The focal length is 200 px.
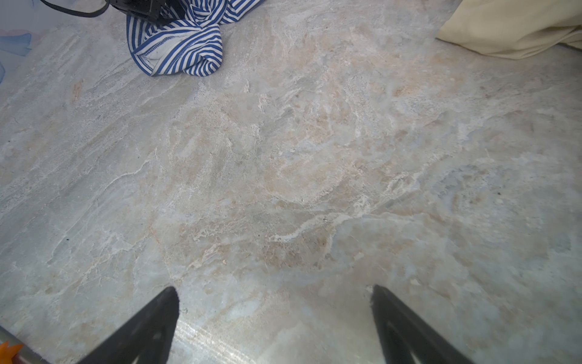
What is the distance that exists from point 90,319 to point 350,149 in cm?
35.5

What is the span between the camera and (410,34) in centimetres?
30.7

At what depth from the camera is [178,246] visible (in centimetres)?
24.5

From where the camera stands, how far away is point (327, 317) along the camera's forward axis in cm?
19.9

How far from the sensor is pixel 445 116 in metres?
0.254

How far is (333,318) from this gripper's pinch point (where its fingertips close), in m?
0.138

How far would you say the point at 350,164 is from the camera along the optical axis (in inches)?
9.83

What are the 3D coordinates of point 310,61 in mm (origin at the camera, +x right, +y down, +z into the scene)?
(51, -174, 317)

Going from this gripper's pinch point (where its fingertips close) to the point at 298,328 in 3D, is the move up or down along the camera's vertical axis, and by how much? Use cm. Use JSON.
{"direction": "down", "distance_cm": 8.5}

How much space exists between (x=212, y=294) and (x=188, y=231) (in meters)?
0.075

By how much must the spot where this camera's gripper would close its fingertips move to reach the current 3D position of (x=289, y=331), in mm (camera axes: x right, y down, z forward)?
(12, 87, 105)

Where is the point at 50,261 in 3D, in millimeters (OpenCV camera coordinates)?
(-295, 97, 263)

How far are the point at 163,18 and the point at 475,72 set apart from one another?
0.469 metres

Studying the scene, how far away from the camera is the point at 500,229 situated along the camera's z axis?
0.204 meters

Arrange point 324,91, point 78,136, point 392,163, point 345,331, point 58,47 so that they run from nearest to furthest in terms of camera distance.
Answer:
point 345,331, point 392,163, point 324,91, point 78,136, point 58,47

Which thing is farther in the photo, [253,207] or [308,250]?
[253,207]

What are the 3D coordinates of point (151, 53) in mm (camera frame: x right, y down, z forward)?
(-210, -197, 338)

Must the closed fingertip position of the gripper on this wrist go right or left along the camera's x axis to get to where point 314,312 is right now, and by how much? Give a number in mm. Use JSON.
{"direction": "right", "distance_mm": 38}

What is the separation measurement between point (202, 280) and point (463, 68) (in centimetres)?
41.7

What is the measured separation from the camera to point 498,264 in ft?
0.638

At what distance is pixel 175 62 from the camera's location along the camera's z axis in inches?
13.22

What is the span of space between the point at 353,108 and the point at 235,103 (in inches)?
6.72

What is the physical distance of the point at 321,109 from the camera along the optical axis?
0.284 meters

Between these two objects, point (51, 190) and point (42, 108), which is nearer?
point (51, 190)

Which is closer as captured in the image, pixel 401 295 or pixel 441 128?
pixel 401 295

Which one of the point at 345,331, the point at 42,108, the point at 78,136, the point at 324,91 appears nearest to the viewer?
the point at 345,331

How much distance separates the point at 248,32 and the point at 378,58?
0.733 ft
